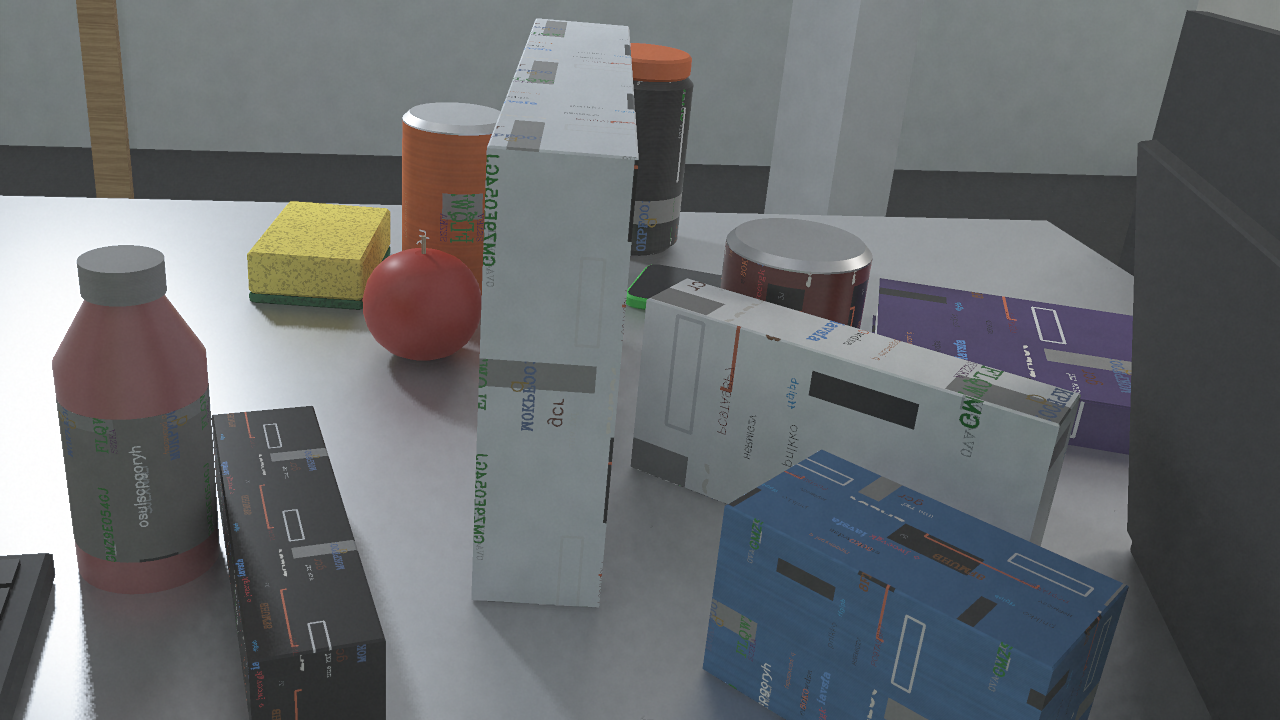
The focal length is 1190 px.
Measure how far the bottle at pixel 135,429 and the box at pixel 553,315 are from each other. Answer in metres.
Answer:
0.162
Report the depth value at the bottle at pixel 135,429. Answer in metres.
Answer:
0.442
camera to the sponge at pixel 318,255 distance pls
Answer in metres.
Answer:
0.735
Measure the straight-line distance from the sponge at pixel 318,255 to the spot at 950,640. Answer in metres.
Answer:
0.489
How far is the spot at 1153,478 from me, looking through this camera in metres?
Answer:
0.512
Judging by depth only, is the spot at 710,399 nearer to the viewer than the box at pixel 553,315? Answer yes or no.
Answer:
No.
